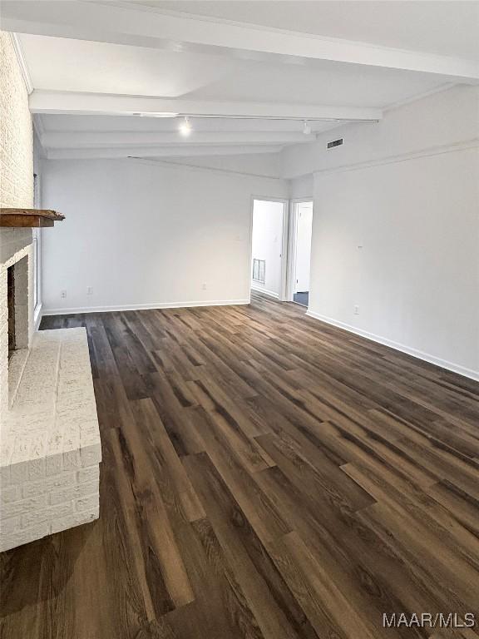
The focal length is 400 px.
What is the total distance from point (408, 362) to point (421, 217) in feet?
5.59

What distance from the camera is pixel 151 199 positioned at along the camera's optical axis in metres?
7.06

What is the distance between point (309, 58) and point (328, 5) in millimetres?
454

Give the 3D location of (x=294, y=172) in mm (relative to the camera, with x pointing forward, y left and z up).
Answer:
(7410, -1013, 2688)

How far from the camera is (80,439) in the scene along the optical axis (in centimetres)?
199

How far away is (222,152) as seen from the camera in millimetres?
6777

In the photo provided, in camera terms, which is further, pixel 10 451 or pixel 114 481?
pixel 114 481

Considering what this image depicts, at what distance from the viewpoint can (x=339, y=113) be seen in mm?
4805

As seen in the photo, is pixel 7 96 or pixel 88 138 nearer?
pixel 7 96

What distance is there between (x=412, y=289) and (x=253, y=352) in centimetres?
209

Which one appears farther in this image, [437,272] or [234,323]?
[234,323]

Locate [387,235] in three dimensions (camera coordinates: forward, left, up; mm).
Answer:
(5270, -1933, 1089)

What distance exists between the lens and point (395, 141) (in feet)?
16.4

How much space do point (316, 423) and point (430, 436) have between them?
32.1 inches

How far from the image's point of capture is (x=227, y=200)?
300 inches

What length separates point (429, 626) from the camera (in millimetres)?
1480

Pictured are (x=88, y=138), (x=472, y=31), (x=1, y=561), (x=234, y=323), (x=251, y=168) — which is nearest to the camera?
(x=1, y=561)

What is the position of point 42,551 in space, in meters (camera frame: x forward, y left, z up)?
(1.79, 0.87, -1.03)

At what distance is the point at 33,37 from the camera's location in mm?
2713

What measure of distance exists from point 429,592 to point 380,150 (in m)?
5.00

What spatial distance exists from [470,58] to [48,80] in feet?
11.6

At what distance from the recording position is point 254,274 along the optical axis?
10164 mm

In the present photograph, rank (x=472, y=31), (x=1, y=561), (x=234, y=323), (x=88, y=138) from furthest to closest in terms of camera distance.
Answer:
(x=234, y=323), (x=88, y=138), (x=472, y=31), (x=1, y=561)
